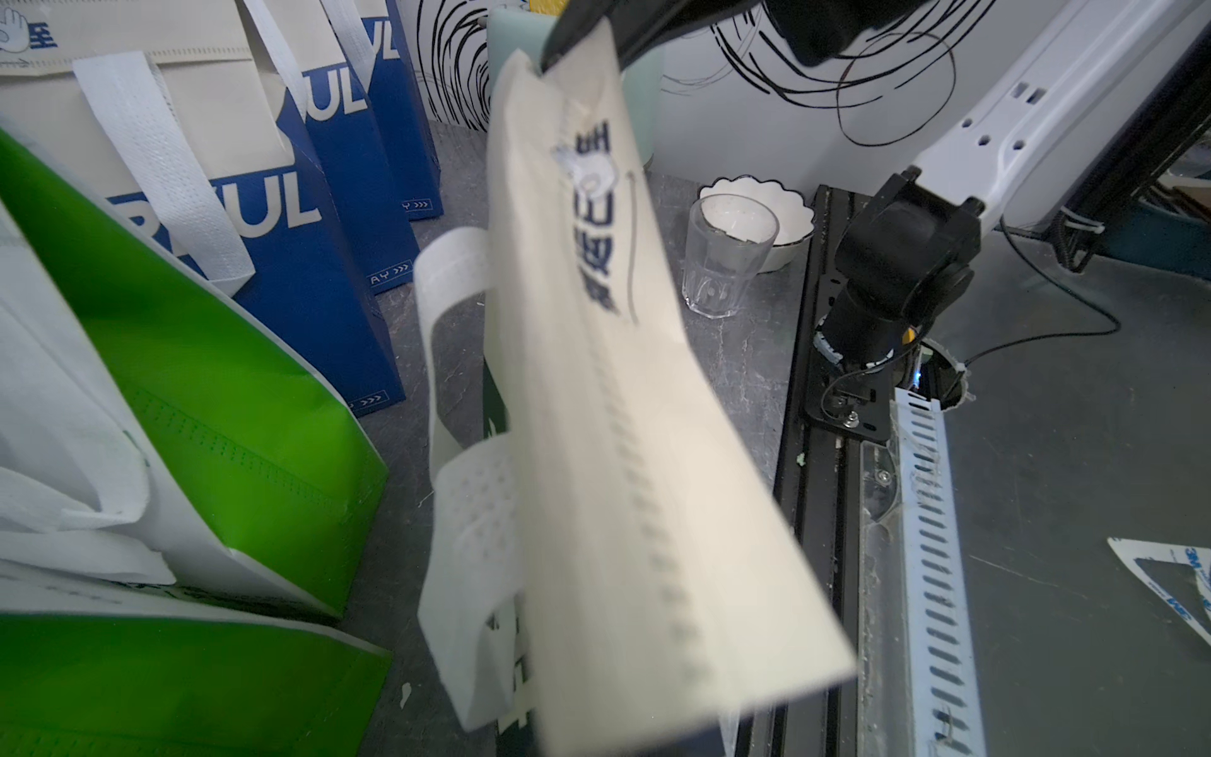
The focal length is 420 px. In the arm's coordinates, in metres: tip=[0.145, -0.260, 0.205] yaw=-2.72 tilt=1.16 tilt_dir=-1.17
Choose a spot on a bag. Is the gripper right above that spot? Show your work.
Bag: pixel (136, 674)
Spot straight below the gripper: (587, 705)
Offset right in the image: about -0.138 m
Offset up in the image: about -0.004 m
Image right, in the arm's axes = (cos(yaw), sin(yaw)) = (cos(-2.72), sin(-2.72)) = (-0.912, -0.409)
Image up, in the arm's axes = (-sin(yaw), cos(yaw)) = (0.409, -0.912)
Move = offset right * image right + offset up * image up = -0.138 * (-0.912, -0.409) + (-0.004) * (0.409, -0.912) = (0.124, 0.060) m
Target = tip + move = (0.145, -0.260) + (0.124, 0.060) = (0.269, -0.200) m
Length of the move = sqrt(0.124^2 + 0.060^2) = 0.138 m
Lined up (within 0.02 m)? 0.138 >= 0.02, so no
